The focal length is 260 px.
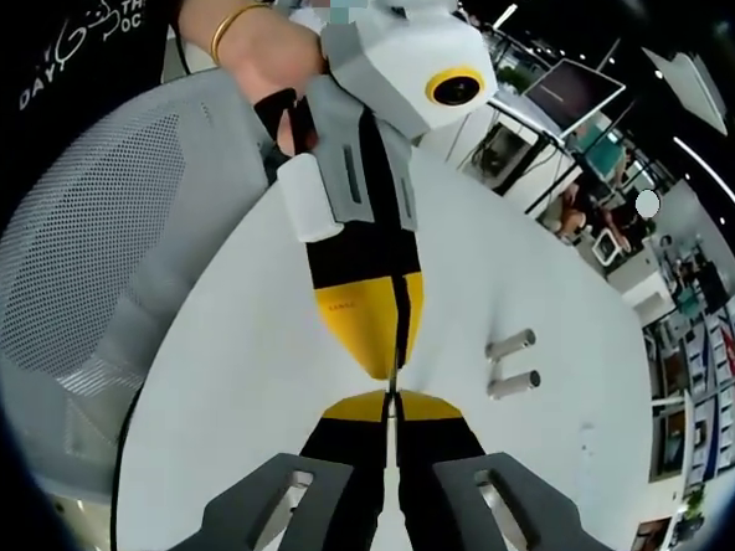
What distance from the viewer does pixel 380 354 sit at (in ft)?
0.323

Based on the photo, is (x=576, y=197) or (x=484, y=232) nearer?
(x=484, y=232)

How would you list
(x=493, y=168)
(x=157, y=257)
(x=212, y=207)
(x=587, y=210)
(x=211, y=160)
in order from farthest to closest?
(x=493, y=168)
(x=587, y=210)
(x=212, y=207)
(x=211, y=160)
(x=157, y=257)

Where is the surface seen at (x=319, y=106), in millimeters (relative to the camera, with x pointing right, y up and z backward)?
(-19, 63, -82)

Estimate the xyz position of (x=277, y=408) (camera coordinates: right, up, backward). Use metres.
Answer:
(-0.077, -0.112, -0.193)

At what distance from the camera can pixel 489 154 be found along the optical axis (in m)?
2.340

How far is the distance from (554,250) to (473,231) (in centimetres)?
26.6

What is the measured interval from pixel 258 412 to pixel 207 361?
0.062 metres

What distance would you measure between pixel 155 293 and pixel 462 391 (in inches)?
13.91

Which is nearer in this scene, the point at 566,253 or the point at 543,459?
the point at 543,459

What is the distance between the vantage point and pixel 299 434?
0.187 m

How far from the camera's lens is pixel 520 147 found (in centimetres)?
173.0

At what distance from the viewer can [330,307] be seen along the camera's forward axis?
9.7cm

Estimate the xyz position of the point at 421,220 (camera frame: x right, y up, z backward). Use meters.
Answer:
(0.077, 0.080, -0.367)

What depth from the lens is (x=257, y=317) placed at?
8.95 inches

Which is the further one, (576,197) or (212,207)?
(576,197)

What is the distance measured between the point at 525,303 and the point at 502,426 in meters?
0.199

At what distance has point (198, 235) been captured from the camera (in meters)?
0.252

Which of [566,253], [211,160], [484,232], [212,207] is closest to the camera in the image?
[211,160]

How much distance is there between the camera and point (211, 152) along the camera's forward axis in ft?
0.745

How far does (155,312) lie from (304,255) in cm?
19.1

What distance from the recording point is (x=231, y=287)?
0.762ft

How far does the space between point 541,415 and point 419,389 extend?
7.98 inches
